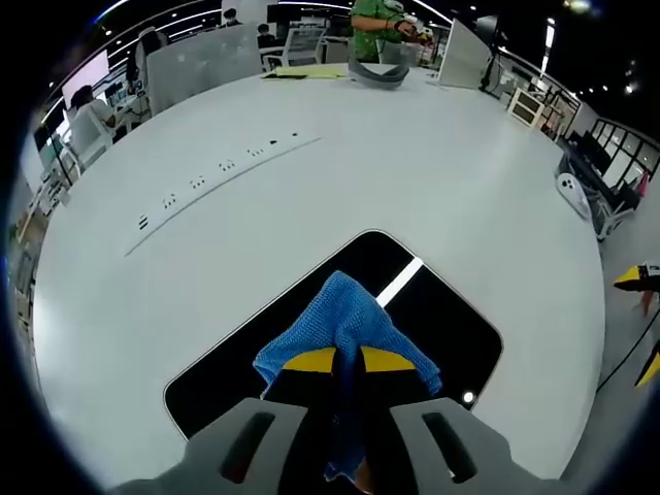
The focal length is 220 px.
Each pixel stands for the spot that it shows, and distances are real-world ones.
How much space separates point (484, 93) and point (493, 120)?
894mm

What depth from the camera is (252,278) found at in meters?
0.160

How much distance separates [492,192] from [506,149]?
0.919 ft

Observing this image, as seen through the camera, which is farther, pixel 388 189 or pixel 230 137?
pixel 230 137

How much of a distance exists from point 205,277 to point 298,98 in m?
0.413

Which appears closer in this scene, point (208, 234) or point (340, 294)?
point (340, 294)

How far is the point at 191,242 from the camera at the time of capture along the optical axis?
0.172m

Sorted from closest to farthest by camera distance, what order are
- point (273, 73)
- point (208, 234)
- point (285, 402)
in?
point (285, 402)
point (208, 234)
point (273, 73)

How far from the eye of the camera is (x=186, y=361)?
116mm

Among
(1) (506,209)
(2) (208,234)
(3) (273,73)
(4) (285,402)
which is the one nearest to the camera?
(4) (285,402)

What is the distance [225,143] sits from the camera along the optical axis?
0.264 meters

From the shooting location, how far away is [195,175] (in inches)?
8.76

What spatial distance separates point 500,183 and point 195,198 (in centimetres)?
43.5

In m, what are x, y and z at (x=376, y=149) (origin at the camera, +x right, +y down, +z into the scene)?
(0.048, -0.140, 0.271)

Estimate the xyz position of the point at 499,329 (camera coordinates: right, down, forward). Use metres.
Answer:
(0.142, 0.069, 0.149)

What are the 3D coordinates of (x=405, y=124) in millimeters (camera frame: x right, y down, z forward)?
(116, -231, 334)

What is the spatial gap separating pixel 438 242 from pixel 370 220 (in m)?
0.069

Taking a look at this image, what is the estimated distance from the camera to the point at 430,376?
0.336 feet

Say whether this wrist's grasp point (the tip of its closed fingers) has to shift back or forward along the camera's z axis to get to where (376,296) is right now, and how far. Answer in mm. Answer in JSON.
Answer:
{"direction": "forward", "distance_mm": 30}

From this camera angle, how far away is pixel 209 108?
36.1 centimetres

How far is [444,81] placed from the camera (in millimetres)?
678

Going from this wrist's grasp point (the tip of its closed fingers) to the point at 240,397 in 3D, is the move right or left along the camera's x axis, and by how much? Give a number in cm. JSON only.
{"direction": "left", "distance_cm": 6.3}

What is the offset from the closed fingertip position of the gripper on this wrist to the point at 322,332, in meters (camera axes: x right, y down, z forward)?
(-0.008, -0.006, -0.011)

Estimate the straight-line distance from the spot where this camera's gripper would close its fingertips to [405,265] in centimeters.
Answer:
8.2

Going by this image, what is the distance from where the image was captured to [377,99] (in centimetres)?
40.5

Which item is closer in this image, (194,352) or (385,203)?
(194,352)

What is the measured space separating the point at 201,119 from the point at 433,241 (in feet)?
1.614
